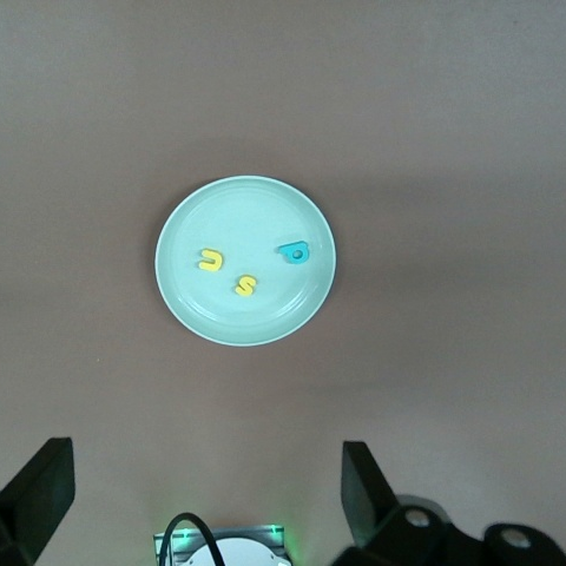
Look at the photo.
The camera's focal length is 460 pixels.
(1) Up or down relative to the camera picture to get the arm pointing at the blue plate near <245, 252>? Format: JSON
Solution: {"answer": "up"}
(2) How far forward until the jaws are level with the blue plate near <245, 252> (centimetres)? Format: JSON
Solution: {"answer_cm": 35.7}
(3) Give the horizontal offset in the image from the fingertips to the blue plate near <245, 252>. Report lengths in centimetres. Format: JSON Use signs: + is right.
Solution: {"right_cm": 1.8}
